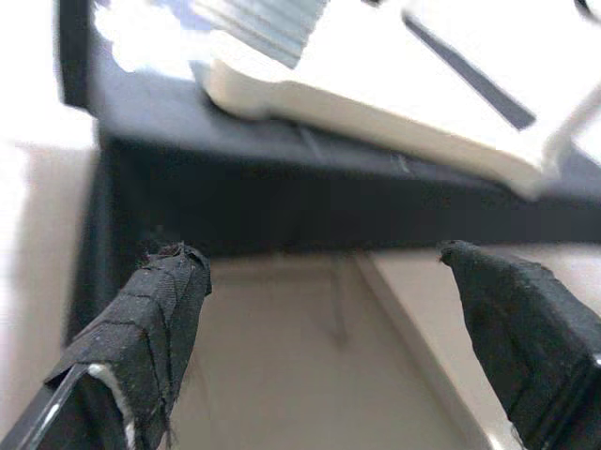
How far apart are the spot at pixel [304, 158] and the spot at pixel [167, 95] in real space, point to point? 4 inches
How far apart are the spot at pixel [278, 335] and the spot at pixel [523, 337] in real space, point to point? 31 inches
How far apart are the spot at pixel [537, 342] and the spot at pixel [105, 112] in real space, point to point? 10 inches
distance camera the spot at pixel [537, 342] 3 inches
Would you say the spot at pixel [523, 337] is behind the spot at pixel [167, 95], depth-wise, from the camera's view? Answer yes or no. no
How far does the camera sit from the spot at pixel [501, 349]? 3 inches
Find the distance between the spot at pixel [304, 158] and the camera. 11 inches
